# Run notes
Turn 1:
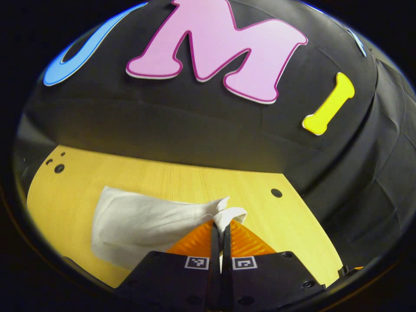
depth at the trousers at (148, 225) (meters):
0.25
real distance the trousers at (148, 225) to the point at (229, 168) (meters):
0.37
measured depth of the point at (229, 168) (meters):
0.52
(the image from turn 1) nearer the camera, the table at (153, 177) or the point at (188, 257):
point at (188, 257)
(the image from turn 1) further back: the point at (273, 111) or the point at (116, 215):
point at (273, 111)
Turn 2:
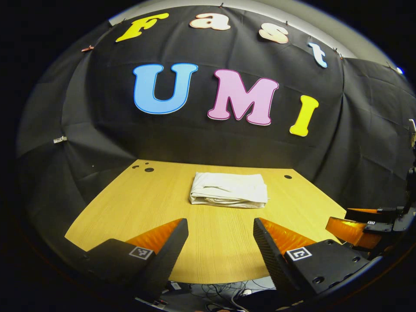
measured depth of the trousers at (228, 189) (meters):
0.54
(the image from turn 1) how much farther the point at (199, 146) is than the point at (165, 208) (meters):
0.12
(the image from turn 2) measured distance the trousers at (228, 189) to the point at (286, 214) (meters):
0.28
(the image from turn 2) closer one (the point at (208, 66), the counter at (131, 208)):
counter at (131, 208)
